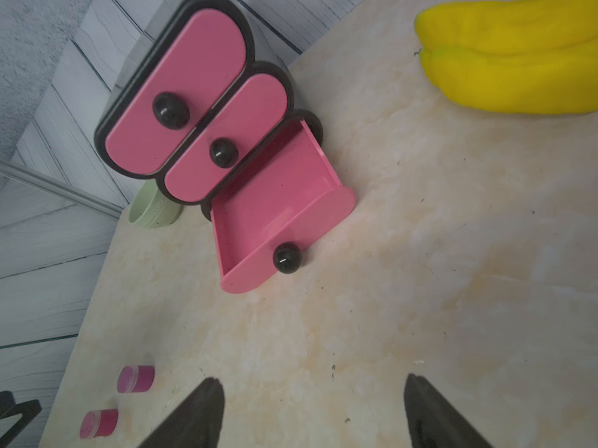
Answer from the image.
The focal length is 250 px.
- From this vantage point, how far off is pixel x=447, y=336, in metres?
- Approximately 0.160 metres
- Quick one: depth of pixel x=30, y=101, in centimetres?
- Approximately 57.7 centimetres
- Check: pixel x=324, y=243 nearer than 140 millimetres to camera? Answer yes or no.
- No
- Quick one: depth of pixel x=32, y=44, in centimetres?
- Approximately 49.0 centimetres
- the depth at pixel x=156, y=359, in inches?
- Approximately 14.6 inches
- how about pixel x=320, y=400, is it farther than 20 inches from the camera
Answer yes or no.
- No
